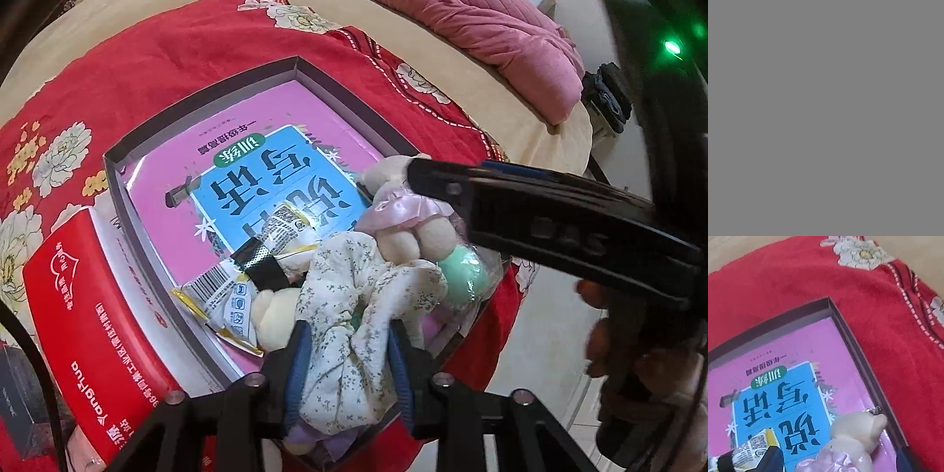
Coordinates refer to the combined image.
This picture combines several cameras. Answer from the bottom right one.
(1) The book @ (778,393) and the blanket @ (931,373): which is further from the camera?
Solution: Probably the book.
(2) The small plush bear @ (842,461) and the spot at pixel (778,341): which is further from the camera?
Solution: Probably the spot at pixel (778,341).
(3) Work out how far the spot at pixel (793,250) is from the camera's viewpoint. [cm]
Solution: The depth is 45.7 cm.
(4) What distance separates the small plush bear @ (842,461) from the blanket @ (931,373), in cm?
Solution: The distance is about 13.4 cm.
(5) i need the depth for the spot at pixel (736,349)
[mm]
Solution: Roughly 292 mm.
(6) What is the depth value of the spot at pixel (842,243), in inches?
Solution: Close to 15.5 in.
